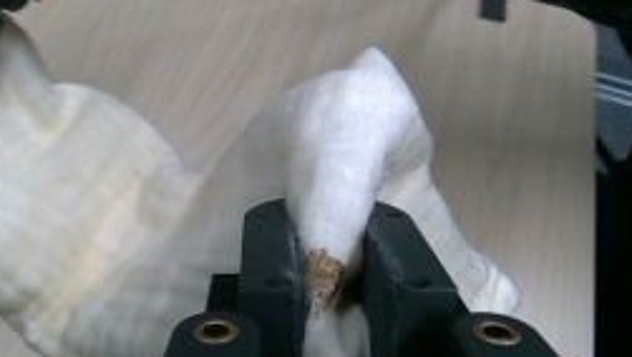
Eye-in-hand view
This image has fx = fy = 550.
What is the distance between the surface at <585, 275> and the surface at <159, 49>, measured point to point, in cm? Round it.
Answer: 32 centimeters
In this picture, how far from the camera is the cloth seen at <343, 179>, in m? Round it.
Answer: 0.10 meters
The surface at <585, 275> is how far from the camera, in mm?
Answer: 333 millimeters
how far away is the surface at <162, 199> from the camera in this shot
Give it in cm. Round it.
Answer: 16 centimeters
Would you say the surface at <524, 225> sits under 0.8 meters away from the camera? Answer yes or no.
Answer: yes
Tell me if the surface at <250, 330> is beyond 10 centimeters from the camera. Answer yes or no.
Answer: no
